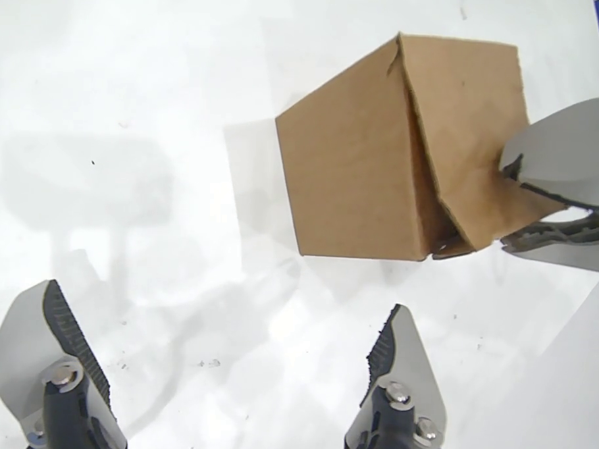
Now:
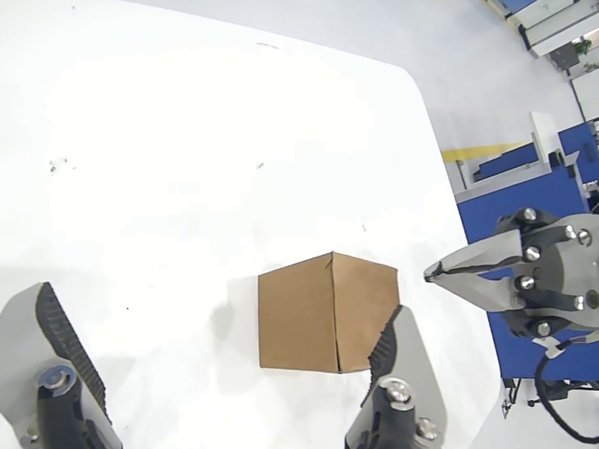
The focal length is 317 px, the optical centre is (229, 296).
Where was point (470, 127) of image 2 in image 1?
out of view
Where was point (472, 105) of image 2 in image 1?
out of view
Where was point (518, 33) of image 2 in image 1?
out of view
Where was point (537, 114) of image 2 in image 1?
out of view
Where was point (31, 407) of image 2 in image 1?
on the gripper
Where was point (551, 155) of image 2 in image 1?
out of view
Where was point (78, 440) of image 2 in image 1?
on the gripper
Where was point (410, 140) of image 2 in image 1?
out of view
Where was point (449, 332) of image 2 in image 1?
hidden
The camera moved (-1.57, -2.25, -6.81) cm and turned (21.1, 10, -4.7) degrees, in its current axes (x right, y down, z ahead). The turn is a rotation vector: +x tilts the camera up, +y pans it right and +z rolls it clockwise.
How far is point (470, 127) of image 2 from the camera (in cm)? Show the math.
Same point in image 1: out of view, so can't triangulate
Estimated depth ≈ 265.6 cm
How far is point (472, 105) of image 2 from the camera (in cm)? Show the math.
Same point in image 1: out of view, so can't triangulate
Estimated depth ≈ 279.3 cm
